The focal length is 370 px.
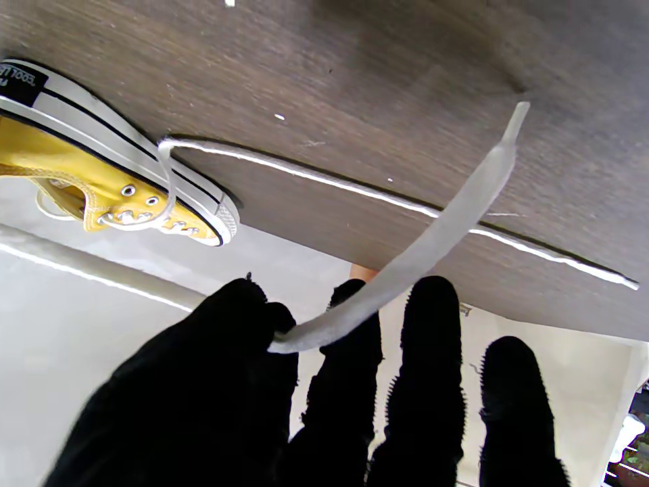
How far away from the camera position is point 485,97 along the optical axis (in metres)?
0.11

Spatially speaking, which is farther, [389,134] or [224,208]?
[224,208]

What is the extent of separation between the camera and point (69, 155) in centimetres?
19.1

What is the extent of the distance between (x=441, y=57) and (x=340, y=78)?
0.04m

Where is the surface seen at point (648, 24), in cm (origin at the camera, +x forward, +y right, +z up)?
(7.6, 6.4, 4.3)

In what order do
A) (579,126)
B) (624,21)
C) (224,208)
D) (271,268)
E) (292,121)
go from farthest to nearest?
(271,268)
(224,208)
(292,121)
(579,126)
(624,21)

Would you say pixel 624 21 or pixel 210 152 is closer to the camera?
pixel 624 21

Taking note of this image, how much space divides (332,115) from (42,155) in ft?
0.49

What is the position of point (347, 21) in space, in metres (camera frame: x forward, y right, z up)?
(0.101, 0.006, 0.058)

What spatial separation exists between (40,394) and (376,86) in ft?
1.56

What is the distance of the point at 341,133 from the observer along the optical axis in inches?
6.59

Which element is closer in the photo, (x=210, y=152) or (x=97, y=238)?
(x=210, y=152)

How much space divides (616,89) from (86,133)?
0.22 m

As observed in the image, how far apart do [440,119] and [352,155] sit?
6.1cm

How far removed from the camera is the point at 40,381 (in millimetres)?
390

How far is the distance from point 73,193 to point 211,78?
148mm

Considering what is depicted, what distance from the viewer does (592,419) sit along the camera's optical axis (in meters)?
0.49

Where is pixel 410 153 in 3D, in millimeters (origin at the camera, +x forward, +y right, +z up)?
(166, 38, 39)

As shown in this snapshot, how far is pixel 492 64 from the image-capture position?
3.94 inches

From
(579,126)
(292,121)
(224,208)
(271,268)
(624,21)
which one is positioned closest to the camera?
(624,21)

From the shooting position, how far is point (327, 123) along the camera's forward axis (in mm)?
163

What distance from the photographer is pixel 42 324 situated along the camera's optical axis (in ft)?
1.30

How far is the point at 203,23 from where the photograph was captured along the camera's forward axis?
121mm
